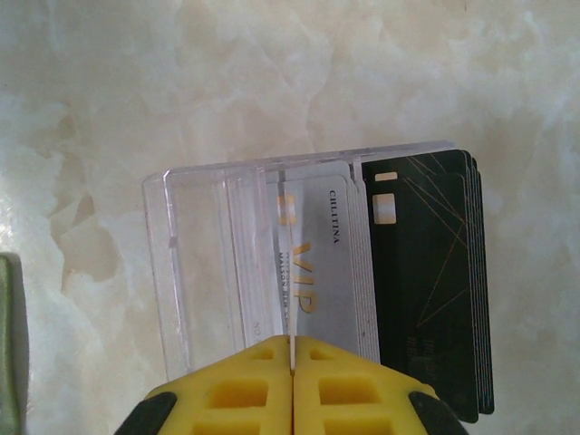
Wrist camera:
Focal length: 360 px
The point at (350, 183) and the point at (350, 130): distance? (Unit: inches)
2.8
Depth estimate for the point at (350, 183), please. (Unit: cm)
11.8
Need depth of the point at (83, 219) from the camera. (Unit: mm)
162
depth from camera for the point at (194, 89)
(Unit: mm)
167
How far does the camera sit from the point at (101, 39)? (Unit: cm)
15.9
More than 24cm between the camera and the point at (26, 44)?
no
